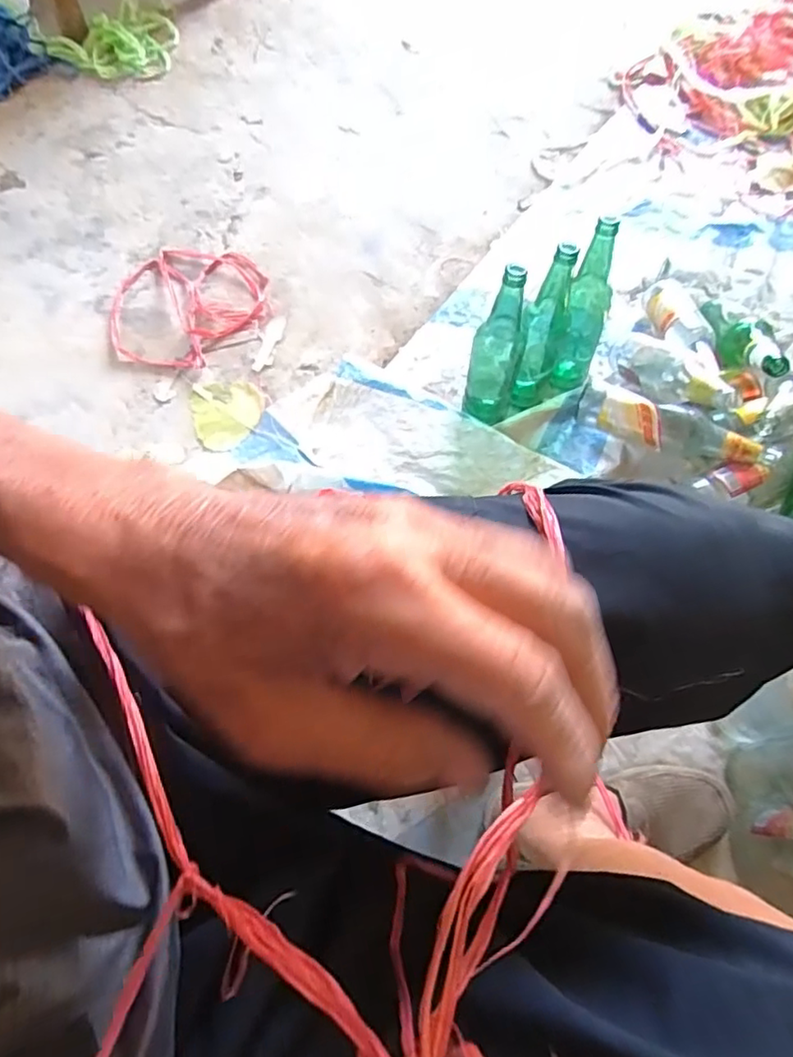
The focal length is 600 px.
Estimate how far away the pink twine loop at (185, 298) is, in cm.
97.1
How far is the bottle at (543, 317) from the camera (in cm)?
79.9
